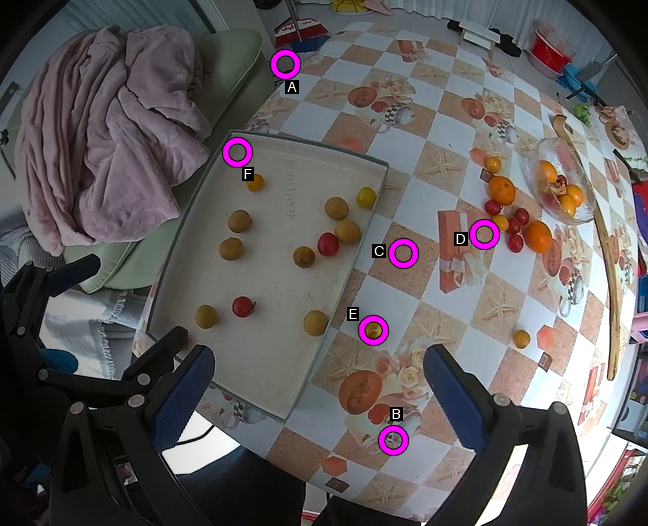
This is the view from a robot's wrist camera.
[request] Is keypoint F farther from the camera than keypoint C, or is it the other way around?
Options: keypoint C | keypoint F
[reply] keypoint F
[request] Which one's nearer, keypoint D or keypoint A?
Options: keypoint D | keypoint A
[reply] keypoint D
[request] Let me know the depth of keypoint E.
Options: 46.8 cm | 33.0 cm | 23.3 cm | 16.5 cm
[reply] 23.3 cm
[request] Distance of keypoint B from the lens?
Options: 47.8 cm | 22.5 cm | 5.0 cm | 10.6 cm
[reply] 22.5 cm
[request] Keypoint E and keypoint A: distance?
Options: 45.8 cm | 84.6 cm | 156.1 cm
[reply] 156.1 cm
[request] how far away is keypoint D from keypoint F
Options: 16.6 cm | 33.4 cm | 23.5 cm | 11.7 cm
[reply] 33.4 cm
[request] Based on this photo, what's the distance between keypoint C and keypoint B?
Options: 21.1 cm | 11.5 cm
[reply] 21.1 cm
